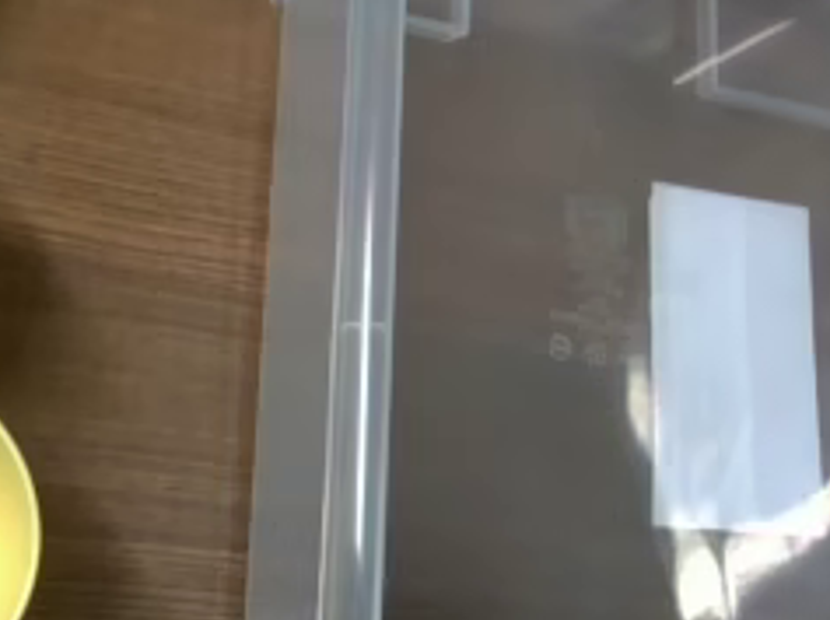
### Suppose the image is mirrored across its vertical midline. Is the container near (786,432) then right or left of centre?
Left

### With the gripper at the image centre, which of its sides is less likely to bump the container near (786,432), left or right?
Left

